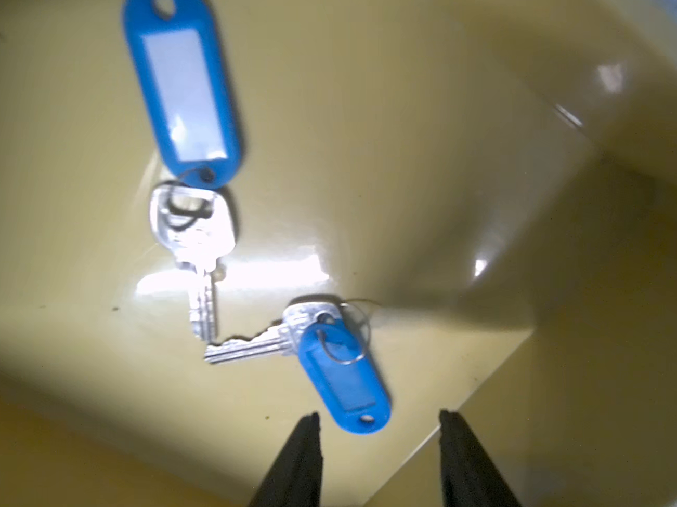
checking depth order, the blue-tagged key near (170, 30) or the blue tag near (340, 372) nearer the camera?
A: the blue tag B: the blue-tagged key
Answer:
B
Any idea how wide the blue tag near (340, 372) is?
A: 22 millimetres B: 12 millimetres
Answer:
A
